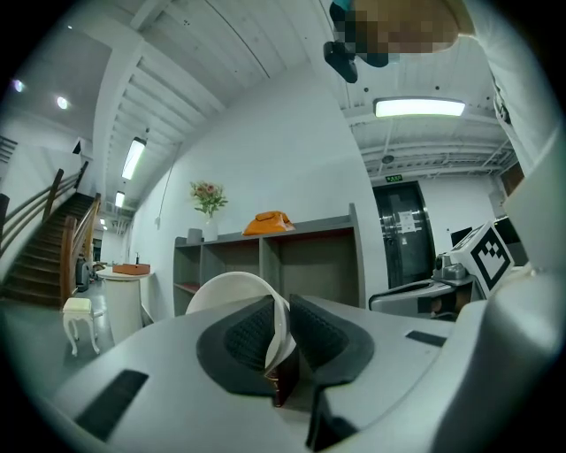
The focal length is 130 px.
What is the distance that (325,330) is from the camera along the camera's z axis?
0.065m

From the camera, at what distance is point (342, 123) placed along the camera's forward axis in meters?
0.484

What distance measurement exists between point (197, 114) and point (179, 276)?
1.844 metres

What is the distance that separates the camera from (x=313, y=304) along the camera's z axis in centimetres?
8.5

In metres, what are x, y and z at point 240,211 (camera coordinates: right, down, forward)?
(-0.204, -0.077, 0.624)

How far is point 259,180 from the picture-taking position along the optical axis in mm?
615

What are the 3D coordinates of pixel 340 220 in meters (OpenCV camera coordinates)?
(0.186, -0.020, 0.410)

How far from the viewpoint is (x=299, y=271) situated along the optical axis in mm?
446

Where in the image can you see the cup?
(229, 289)

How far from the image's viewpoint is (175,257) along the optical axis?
2.072ft

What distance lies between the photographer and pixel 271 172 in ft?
1.938

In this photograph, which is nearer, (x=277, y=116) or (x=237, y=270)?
(x=237, y=270)

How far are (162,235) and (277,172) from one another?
1.398 metres

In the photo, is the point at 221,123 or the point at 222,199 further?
the point at 221,123

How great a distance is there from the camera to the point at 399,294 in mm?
125

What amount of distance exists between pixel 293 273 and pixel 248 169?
1.869ft

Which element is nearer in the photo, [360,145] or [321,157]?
[321,157]

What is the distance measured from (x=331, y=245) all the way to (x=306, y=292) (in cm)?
17.8
